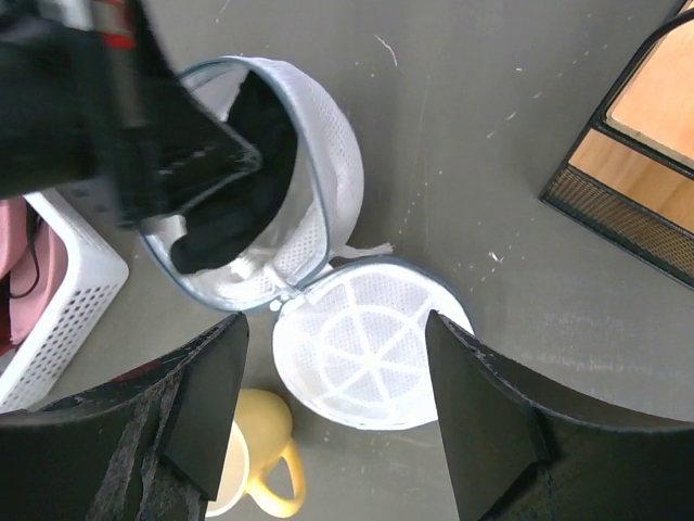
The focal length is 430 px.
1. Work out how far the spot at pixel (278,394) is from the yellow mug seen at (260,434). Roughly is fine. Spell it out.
Seventy-eight millimetres.
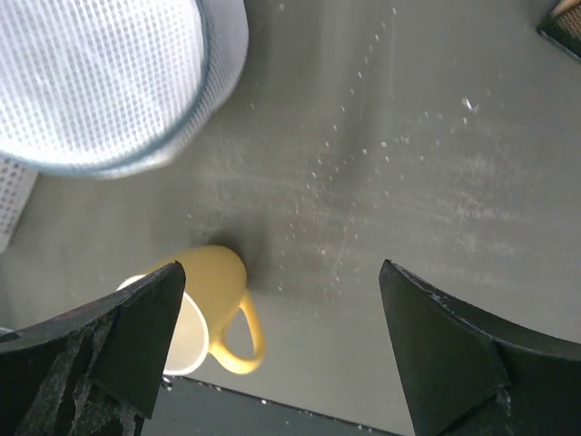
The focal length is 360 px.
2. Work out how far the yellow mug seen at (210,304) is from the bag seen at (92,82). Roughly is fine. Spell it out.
One hundred sixty-two millimetres.
